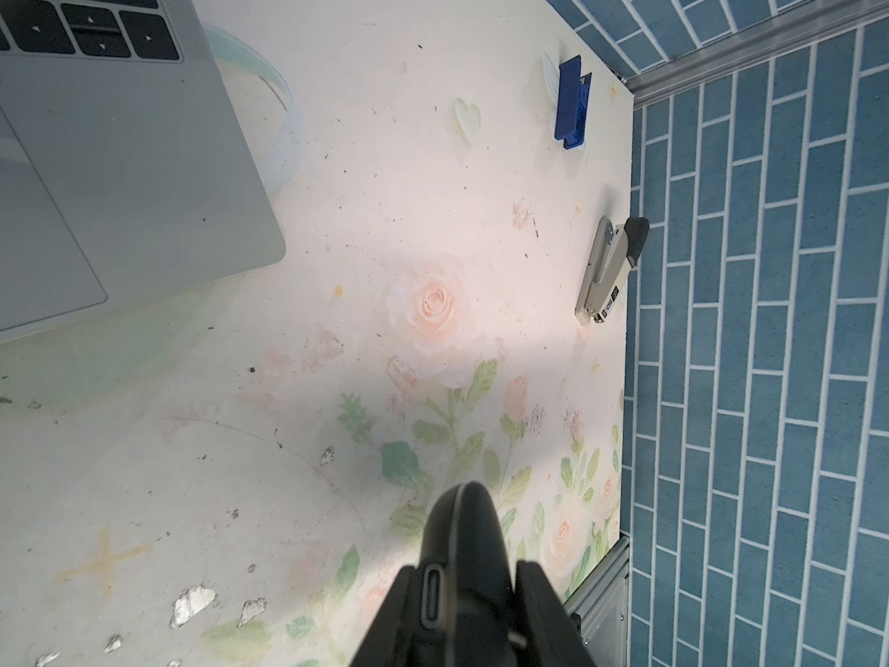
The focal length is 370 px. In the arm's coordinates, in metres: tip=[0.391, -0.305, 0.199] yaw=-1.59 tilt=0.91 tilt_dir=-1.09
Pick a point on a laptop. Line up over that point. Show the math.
Laptop: pixel (110, 204)
Where the gripper would land: (235, 432)
Offset right in the image ≈ -0.046 m
Offset up in the image ≈ 0.108 m
Image right, in the arm's axes = (cos(yaw), sin(yaw)) = (cos(-1.59), sin(-1.59)) = (-0.019, -1.000)
Image up, in the arm's axes = (-sin(yaw), cos(yaw)) = (1.000, -0.019)
Move = offset right × image right + offset up × image up = -0.046 × (-0.019, -1.000) + 0.108 × (1.000, -0.019) = (0.109, 0.044) m
Target = tip + move = (0.391, -0.305) + (0.109, 0.044) = (0.500, -0.261) m
Distance to move = √(0.109² + 0.044²) = 0.118 m
Lined up before the move (within 0.02 m)? 0.118 ≥ 0.02, so no
